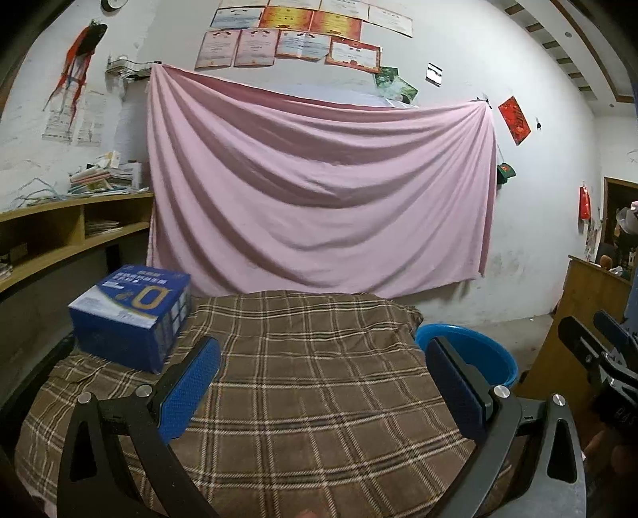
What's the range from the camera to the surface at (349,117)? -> 95.7 centimeters
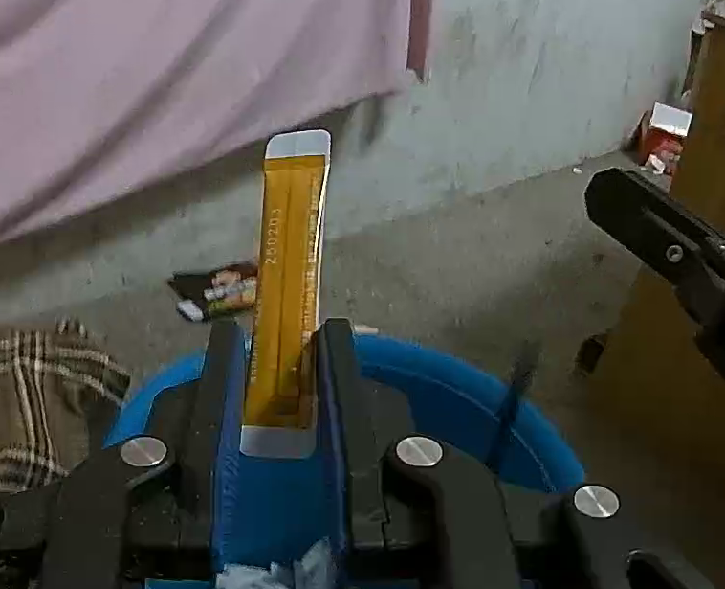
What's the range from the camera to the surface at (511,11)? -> 145.9 centimeters
